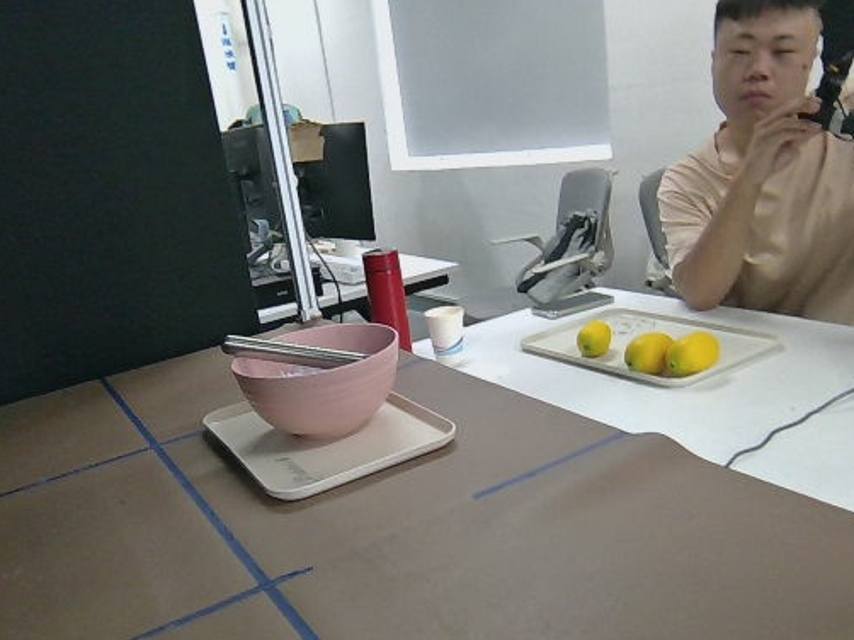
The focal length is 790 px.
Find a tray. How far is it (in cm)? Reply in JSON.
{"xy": [293, 468], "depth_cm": 84.6}
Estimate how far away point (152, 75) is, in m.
1.288
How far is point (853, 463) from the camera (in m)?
0.877
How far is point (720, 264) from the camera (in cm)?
146.7
